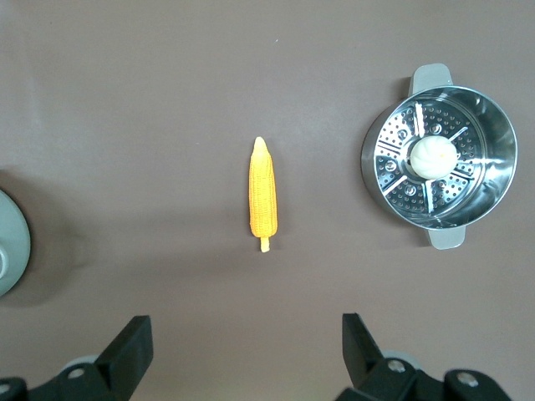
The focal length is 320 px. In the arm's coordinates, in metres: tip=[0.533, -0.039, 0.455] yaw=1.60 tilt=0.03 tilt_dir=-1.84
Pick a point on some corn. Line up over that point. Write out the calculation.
Corn: pixel (262, 198)
Where the gripper would land: (267, 210)
Gap right in the picture ≈ -0.007 m
Gap up in the picture ≈ 0.021 m
Picture right, in the arm's axes = (cos(yaw), sin(yaw)) = (cos(1.60), sin(1.60)) = (-0.029, 1.000)
Picture up, in the arm's axes = (-sin(yaw), cos(yaw)) = (-1.000, -0.029)
Move = gap right × picture right + gap up × picture up = -0.007 × (-0.029, 1.000) + 0.021 × (-1.000, -0.029) = (-0.021, -0.008) m
Target = tip + move = (0.533, -0.039) + (-0.021, -0.008) = (0.512, -0.047) m
Distance to move = √((-0.021)² + (-0.008)²) = 0.022 m
Lined up before moving (within 0.02 m)? 0.022 ≥ 0.02, so no
